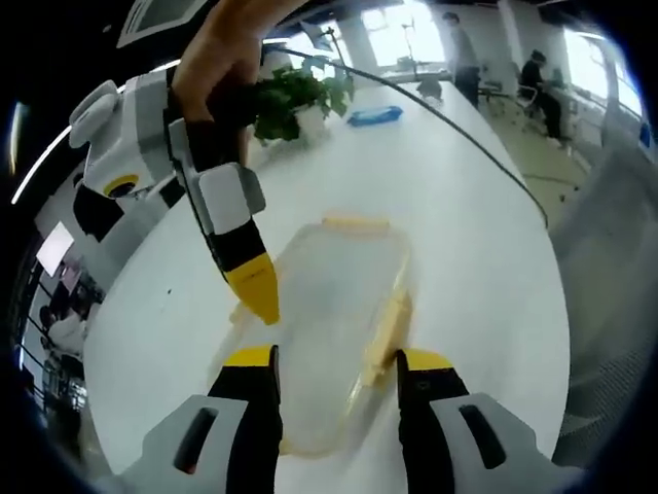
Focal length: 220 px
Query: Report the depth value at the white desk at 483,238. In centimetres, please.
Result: Roughly 20.9 cm.
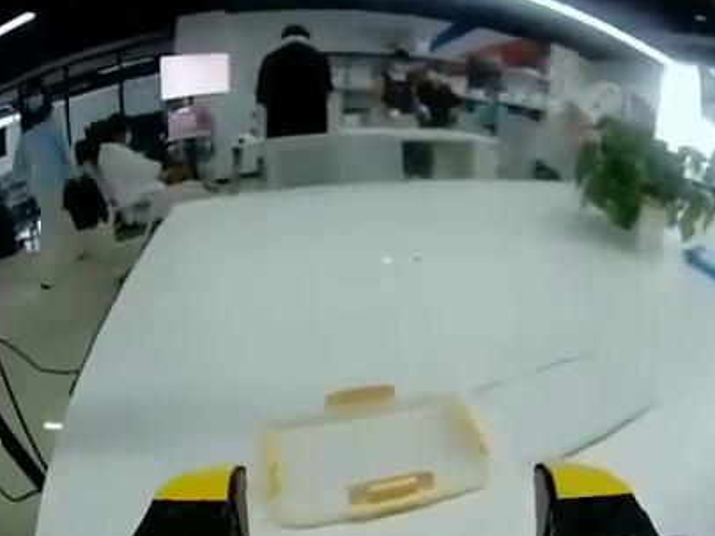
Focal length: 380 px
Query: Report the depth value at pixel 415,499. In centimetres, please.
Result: Roughly 22.5 cm.
